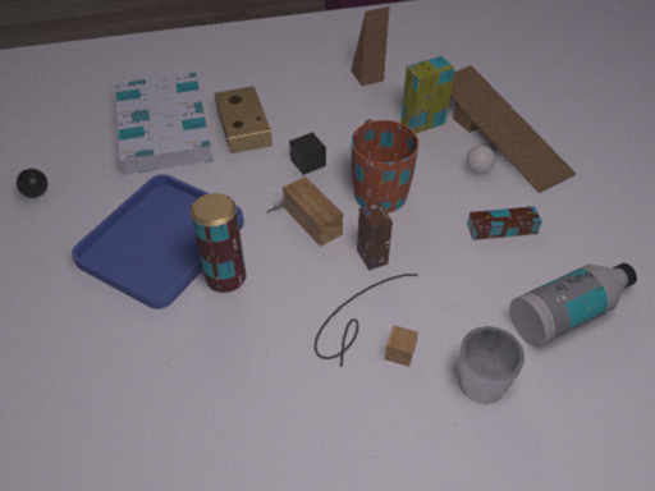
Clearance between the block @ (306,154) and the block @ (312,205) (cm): 5 centimetres
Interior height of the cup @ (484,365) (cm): 6 centimetres
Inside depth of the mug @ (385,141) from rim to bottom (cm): 10 centimetres
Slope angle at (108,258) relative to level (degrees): 0 degrees
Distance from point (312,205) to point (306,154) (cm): 11 centimetres
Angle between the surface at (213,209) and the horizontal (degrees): 0 degrees
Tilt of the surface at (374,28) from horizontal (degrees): 90 degrees
